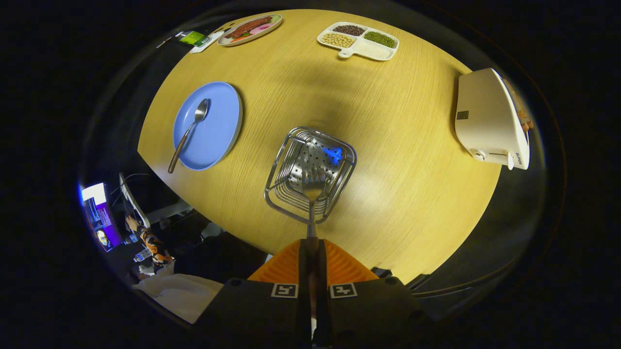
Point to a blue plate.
(x=220, y=131)
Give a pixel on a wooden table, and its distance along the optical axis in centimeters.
(x=398, y=160), 22.9 cm
